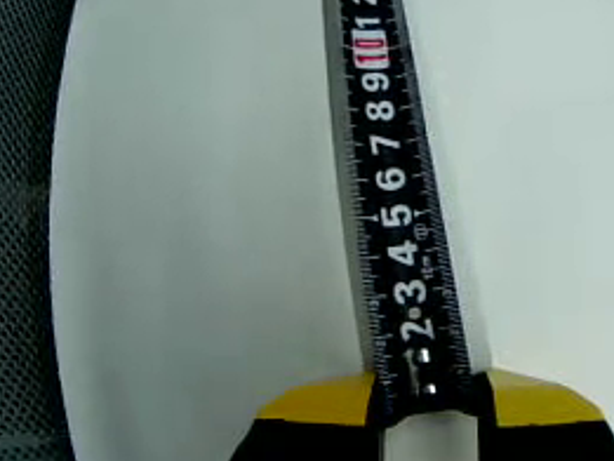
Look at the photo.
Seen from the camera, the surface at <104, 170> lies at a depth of 6.7 in.
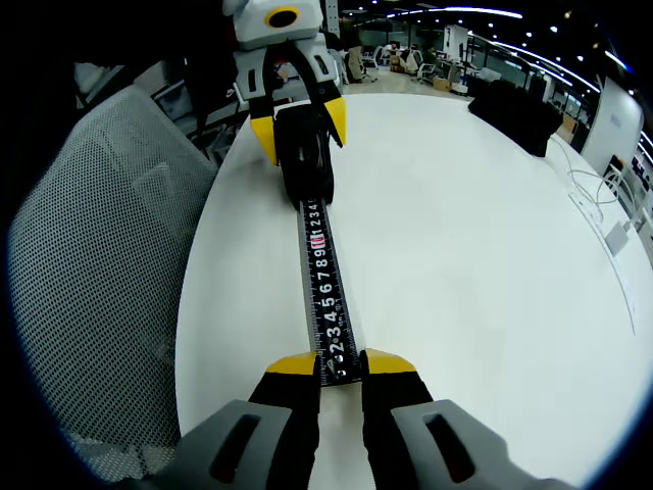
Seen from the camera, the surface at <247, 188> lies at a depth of 9.2 in.
